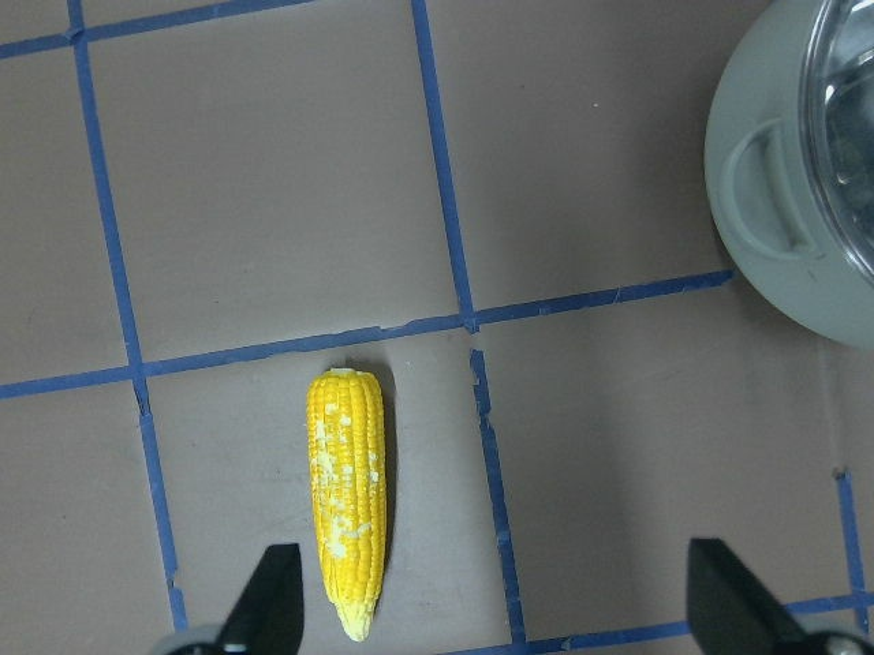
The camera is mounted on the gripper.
Q: How much up or down, in gripper terms, separates the jaws' aim from the lid (metres)?
A: Up: 0.17 m
Q: Is the lid right of the gripper or left of it?
A: Right
Q: The corn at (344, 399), left or right of the fingertips, and how much (metres)?
A: Left: 0.07 m
Q: How far ahead of your fingertips is the corn, counting only the way the gripper faces (metres)?
A: About 0.24 m
